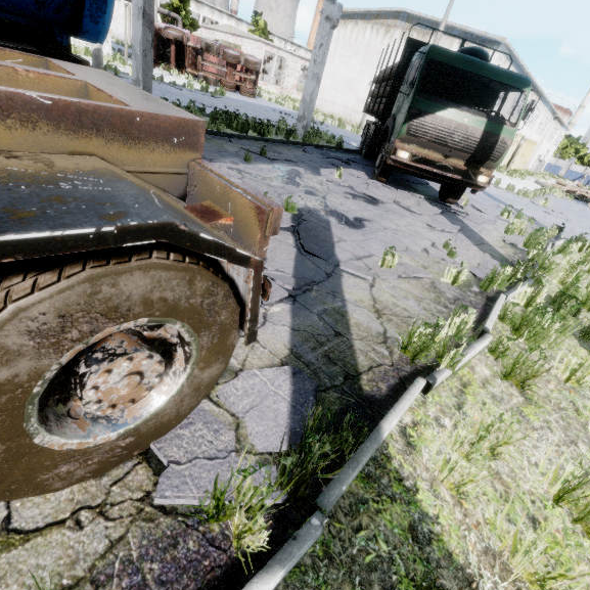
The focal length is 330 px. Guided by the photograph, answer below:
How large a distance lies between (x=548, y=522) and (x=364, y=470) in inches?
50.4

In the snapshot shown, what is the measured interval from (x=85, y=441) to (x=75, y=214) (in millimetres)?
1081

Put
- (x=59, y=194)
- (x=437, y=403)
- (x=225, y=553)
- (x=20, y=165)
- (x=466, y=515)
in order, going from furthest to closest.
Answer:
1. (x=437, y=403)
2. (x=466, y=515)
3. (x=225, y=553)
4. (x=20, y=165)
5. (x=59, y=194)

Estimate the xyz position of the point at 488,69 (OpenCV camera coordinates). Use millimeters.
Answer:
(4804, -5618, 7748)

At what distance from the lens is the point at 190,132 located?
1744mm

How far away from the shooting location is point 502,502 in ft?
7.19

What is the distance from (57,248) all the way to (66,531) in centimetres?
140

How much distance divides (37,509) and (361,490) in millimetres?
1677

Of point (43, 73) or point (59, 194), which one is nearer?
point (59, 194)

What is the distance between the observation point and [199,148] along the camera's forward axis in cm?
183

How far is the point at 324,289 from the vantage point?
3.93m

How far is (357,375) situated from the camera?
2854mm

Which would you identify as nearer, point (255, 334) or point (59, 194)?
point (59, 194)

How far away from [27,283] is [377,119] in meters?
12.4

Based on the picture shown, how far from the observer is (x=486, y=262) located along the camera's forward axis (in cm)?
634

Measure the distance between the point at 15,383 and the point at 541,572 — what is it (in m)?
2.63

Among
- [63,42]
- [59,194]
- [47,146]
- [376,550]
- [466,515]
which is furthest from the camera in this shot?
[63,42]

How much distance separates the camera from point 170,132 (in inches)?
65.9

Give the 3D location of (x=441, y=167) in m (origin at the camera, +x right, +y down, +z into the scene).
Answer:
(3.94, -3.45, 8.54)

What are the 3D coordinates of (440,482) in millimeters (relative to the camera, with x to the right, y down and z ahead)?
(980, 1255, 2208)

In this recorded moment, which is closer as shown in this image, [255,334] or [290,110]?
[255,334]

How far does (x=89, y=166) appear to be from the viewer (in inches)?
54.9

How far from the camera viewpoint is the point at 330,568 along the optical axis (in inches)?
66.2
